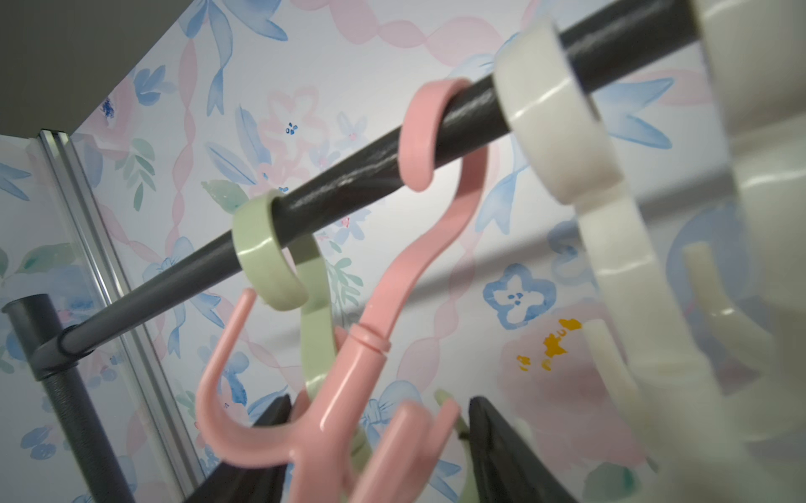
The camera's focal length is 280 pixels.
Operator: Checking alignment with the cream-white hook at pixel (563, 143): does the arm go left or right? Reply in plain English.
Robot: In the photo, the cream-white hook at pixel (563, 143) is found to the right of the gripper.
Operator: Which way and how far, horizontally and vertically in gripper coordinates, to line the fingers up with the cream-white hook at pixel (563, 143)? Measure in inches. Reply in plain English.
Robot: To center the cream-white hook at pixel (563, 143) on the tool axis, the gripper moves 1.6 inches right and 3.1 inches up.
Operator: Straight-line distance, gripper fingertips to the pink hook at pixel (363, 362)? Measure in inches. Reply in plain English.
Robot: Distance from the claw tips to the pink hook at pixel (363, 362) is estimated at 1.2 inches.
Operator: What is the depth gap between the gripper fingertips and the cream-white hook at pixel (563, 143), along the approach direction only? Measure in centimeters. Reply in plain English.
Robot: Depth-wise, along the approach, the cream-white hook at pixel (563, 143) lies in front of the fingers by 0.6 centimeters.
